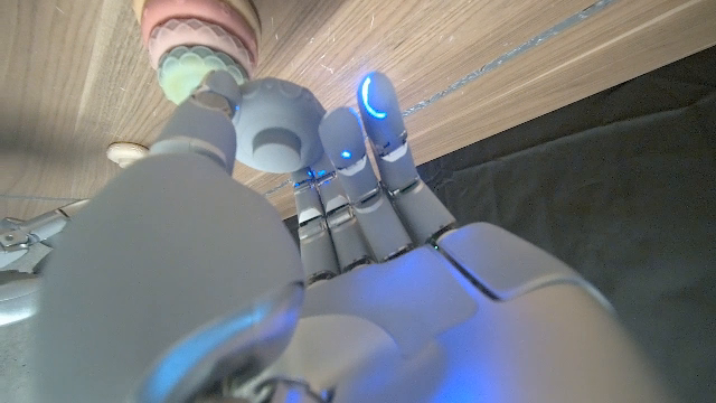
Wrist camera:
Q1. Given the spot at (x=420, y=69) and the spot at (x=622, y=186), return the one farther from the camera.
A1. The spot at (x=622, y=186)

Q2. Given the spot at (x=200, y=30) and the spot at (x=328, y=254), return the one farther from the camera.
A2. The spot at (x=200, y=30)

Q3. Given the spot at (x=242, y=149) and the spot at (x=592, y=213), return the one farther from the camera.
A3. The spot at (x=592, y=213)

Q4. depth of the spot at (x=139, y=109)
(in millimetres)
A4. Approx. 308 mm

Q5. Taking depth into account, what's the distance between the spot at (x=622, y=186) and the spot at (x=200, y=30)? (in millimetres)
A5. Approx. 630 mm

